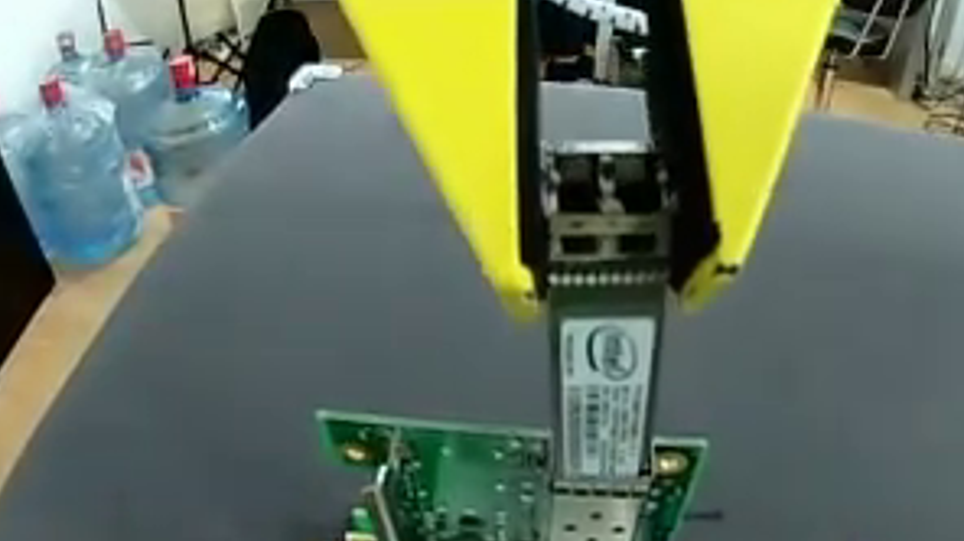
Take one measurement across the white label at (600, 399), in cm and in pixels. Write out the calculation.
Actual size ≈ 1.1 cm
Edge pixels: (561, 399), (646, 399)
Size in pixels = 646 - 561 = 85 px
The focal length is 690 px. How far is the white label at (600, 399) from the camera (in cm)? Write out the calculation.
Distance from the camera = focal length × actual size / size in pixels = 690 × 1.1 / 85 = 8.9 cm
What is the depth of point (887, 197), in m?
0.447
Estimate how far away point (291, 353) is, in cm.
31.6
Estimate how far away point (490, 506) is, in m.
0.126
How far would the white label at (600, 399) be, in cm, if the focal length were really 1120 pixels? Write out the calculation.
Distance from the camera = focal length × actual size / size in pixels = 1120 × 1.1 / 85 = 14.5 cm
